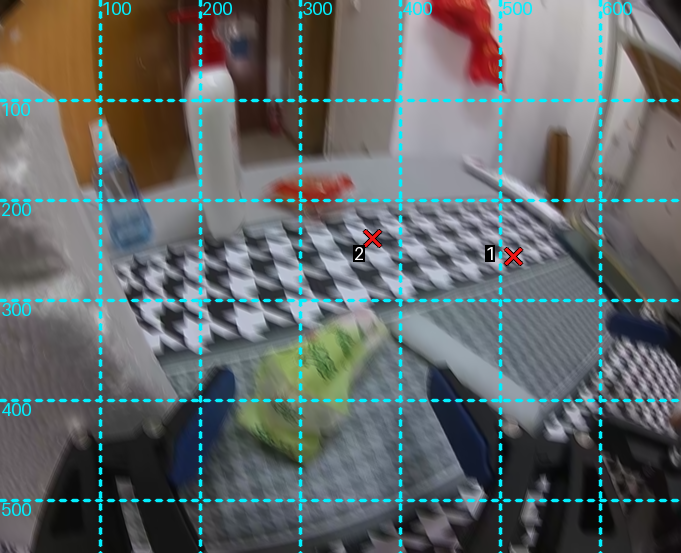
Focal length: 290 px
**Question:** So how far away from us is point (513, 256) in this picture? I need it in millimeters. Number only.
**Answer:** 251

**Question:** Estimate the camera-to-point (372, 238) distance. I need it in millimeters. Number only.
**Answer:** 249

